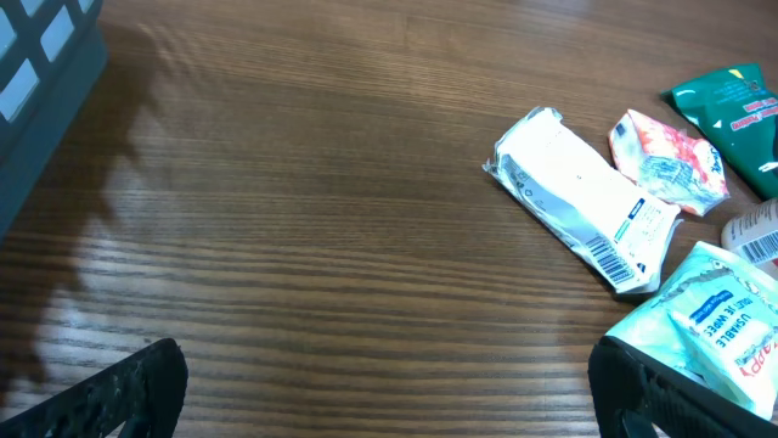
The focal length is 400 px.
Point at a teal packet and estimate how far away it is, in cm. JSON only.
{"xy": [725, 101], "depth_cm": 33.8}
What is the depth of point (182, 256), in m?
0.196
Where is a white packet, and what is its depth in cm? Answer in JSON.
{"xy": [609, 219], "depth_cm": 23.6}
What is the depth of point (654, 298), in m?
0.215
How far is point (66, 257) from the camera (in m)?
0.184
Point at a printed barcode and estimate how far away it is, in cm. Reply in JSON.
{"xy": [614, 267], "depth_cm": 23.1}
